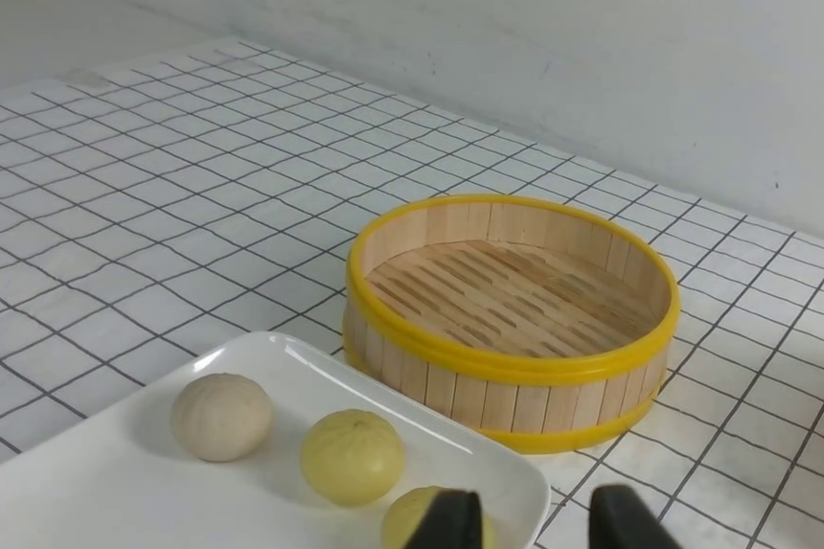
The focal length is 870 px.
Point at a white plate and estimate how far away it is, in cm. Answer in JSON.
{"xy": [117, 547], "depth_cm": 43.1}
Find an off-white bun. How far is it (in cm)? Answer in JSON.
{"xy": [223, 405], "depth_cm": 47.2}
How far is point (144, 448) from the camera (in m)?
0.489
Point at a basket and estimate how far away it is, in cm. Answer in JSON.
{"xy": [513, 309], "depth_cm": 59.5}
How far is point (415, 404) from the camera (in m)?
0.514
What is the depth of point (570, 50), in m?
0.871
